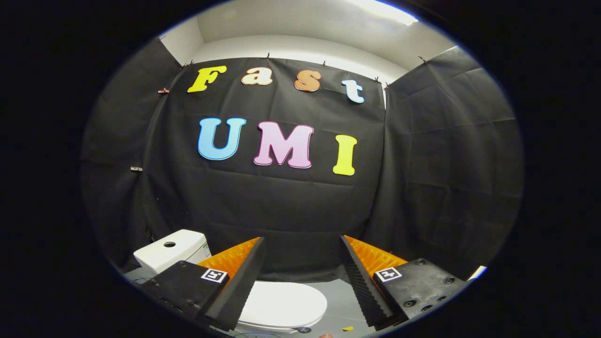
- Tell me if the surface at (192, 128) is beyond 160 centimeters from the camera.
- no
- What's the camera's distance to the surface at (228, 162)? Round it.
- 85 centimeters
- What's the distance from my viewpoint to the surface at (384, 154)? Round it.
- 115 centimeters
- Find the depth of the surface at (309, 211). Round it.
- 99 centimeters
- What depth would a depth sensor at the camera report for the surface at (281, 240)? Round it.
- 94 centimeters
- distance from camera to the surface at (306, 199)? Round it.
- 98 centimeters
